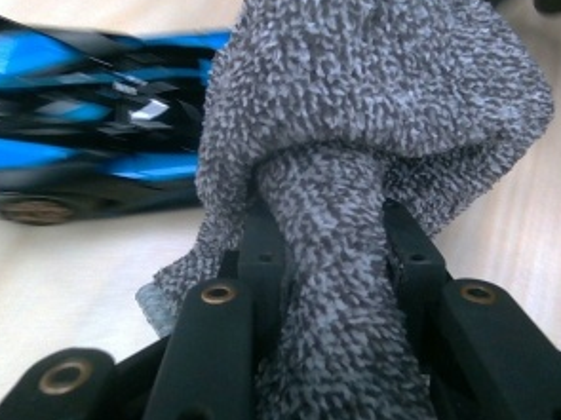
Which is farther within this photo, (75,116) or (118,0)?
(118,0)

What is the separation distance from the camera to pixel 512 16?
0.226m

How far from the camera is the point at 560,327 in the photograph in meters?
0.156

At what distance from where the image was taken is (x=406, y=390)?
0.064 m

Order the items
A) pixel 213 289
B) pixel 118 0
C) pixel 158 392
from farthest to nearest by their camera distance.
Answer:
pixel 118 0, pixel 213 289, pixel 158 392

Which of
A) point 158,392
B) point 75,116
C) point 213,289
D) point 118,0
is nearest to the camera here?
point 158,392

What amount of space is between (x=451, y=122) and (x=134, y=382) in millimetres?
71

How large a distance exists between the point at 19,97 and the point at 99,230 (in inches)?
1.95

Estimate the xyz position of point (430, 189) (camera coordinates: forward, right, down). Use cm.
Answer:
(9.6, 3.5, -0.5)

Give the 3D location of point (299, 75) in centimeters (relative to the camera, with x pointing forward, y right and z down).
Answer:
(7.4, 0.3, -2.4)

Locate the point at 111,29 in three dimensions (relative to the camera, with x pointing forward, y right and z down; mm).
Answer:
(183, -75, -81)

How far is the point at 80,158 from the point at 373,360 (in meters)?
0.106

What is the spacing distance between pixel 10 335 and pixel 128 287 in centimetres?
3.7

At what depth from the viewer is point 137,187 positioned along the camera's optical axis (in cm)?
13.4

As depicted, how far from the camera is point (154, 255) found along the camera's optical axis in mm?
146

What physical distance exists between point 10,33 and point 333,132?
0.413 feet

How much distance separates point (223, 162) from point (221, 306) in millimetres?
32

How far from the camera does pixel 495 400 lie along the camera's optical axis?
0.048 m

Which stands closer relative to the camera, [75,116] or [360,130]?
[360,130]

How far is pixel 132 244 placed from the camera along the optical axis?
0.146 m

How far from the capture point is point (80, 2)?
0.186 m

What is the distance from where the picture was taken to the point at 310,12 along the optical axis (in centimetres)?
7.5

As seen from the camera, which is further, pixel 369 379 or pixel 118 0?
pixel 118 0
